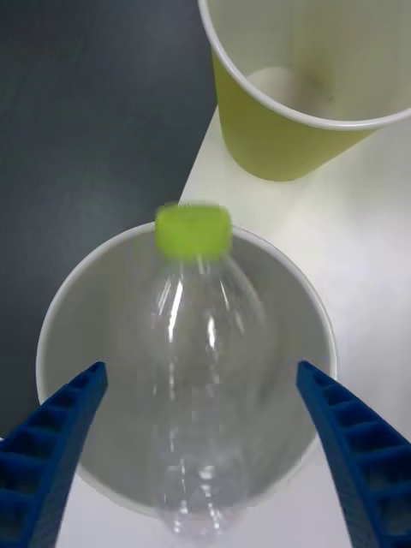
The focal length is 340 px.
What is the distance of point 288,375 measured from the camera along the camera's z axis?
0.30 metres

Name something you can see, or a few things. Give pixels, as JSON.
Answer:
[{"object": "clear plastic bottle", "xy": [202, 360]}]

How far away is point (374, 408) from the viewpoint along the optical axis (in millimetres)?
456

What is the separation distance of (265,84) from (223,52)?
0.859 feet

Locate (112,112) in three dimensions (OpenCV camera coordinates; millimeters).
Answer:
(-128, -228, 467)

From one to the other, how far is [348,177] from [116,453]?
426 mm

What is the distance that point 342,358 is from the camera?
0.46m

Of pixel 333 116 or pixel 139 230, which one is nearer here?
pixel 139 230

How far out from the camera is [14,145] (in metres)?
0.47

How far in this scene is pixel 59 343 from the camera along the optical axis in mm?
246

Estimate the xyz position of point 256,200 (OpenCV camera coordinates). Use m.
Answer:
(0.071, -0.102, 0.455)

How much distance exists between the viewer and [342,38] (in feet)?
1.16

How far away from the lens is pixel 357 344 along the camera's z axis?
0.46 metres

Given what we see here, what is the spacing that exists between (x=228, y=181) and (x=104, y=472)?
1.183 ft

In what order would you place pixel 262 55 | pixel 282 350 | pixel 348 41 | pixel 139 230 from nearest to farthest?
pixel 139 230, pixel 282 350, pixel 348 41, pixel 262 55

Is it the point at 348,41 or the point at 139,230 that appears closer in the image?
the point at 139,230

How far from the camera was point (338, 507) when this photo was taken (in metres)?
0.46

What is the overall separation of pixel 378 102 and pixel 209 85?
0.753 feet
